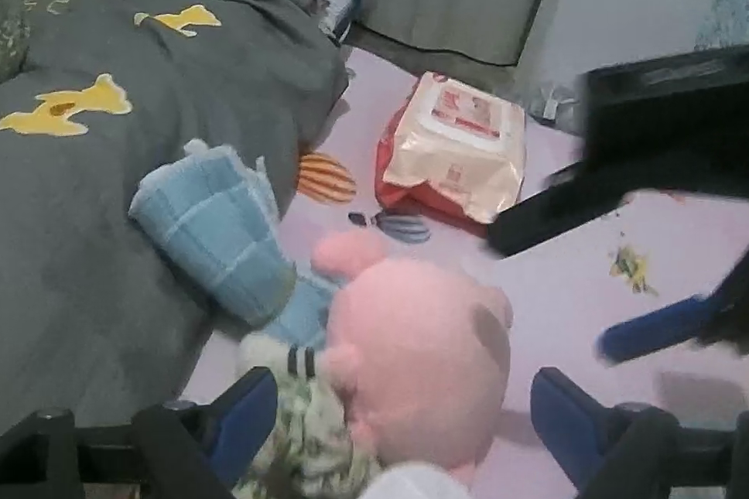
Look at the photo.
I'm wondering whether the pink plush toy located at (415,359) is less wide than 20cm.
yes

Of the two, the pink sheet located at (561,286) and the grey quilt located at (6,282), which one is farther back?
the pink sheet

